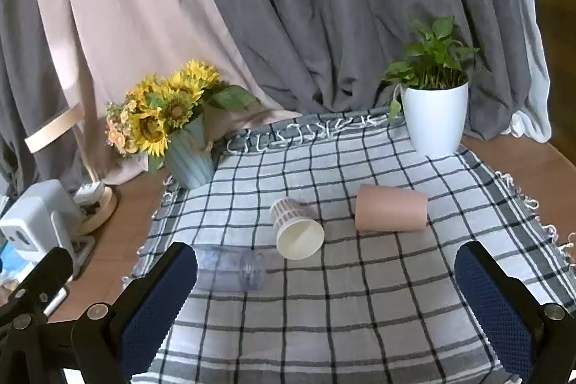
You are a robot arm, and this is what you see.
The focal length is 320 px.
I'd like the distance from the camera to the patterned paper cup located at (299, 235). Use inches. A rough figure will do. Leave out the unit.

18

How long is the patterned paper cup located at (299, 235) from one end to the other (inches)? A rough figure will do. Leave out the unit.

4

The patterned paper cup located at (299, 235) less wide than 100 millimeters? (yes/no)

Yes.

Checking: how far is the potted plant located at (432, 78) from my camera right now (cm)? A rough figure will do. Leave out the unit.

57

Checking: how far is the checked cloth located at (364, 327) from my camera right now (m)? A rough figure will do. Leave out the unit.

0.35

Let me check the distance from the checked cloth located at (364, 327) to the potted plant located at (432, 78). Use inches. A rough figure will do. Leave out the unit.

18

